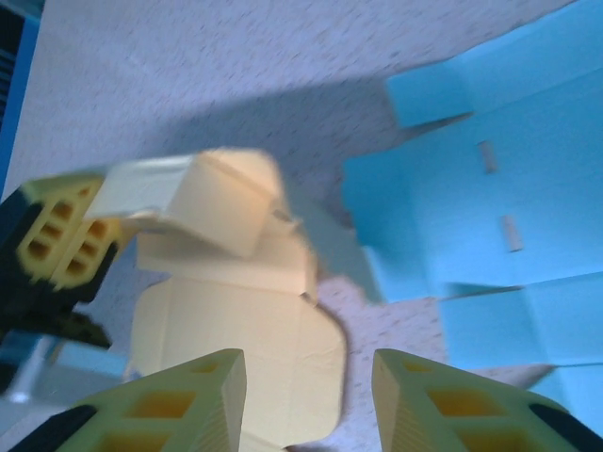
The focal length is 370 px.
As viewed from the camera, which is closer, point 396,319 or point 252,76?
point 396,319

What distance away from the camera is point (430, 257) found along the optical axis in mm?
214

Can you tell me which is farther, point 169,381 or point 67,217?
point 67,217

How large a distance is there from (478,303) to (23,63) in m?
0.80

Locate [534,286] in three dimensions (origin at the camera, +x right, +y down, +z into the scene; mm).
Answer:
(118, 29, 185)

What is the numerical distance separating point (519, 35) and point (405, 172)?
9.9cm

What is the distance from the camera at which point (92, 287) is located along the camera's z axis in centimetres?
20.4

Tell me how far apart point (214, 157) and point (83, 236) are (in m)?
0.09

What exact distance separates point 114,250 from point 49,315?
0.151 ft

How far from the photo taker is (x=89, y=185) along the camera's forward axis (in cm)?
20.0

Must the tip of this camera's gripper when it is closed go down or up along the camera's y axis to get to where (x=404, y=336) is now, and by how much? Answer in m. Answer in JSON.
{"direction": "down", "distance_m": 0.028}

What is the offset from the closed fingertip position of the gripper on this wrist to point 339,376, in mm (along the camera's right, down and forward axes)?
(22, 58, 140)

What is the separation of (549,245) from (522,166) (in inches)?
1.75

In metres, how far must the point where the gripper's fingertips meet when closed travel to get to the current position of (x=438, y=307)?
0.14

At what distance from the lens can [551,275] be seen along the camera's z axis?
0.599ft

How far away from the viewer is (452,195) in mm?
214

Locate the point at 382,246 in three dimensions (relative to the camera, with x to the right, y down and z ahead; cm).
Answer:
(4.9, 1.0, 22.7)

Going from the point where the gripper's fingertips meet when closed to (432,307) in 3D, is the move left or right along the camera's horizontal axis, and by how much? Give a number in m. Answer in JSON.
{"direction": "right", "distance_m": 0.073}

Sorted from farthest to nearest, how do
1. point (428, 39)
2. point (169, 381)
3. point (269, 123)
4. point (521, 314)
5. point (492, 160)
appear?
1. point (269, 123)
2. point (428, 39)
3. point (492, 160)
4. point (521, 314)
5. point (169, 381)

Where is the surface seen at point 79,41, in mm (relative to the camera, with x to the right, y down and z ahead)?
(-307, -258, 501)

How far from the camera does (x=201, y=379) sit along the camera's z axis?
0.243ft

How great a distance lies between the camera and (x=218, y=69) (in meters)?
0.34

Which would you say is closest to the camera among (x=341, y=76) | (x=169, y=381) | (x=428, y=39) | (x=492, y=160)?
(x=169, y=381)

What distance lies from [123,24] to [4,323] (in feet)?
1.33

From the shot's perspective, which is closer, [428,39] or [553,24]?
[553,24]

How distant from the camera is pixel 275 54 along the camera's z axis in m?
0.31

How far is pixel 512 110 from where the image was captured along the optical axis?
8.04 inches
